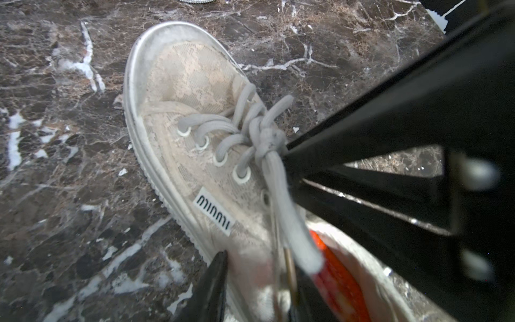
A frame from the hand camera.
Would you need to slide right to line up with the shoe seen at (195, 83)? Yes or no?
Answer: no
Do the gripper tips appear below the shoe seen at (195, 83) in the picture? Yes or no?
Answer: yes
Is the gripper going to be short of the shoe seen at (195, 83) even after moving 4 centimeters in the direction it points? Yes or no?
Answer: yes
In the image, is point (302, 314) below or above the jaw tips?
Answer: below
